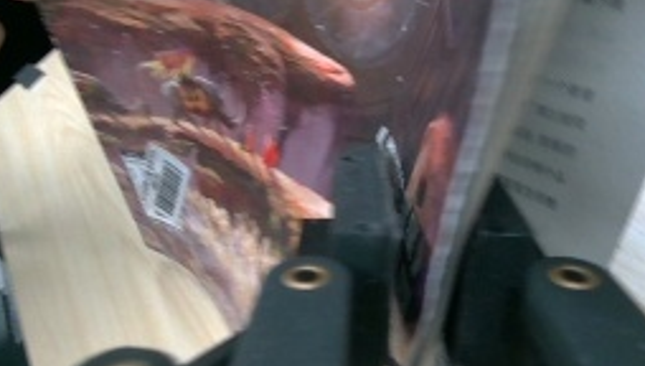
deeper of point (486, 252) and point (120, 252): Point (120, 252).
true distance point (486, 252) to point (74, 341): 9.7 in.
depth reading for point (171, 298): 10.0 in.
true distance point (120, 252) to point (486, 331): 9.8 in.
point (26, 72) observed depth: 20.2 in.
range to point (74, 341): 10.6 in.
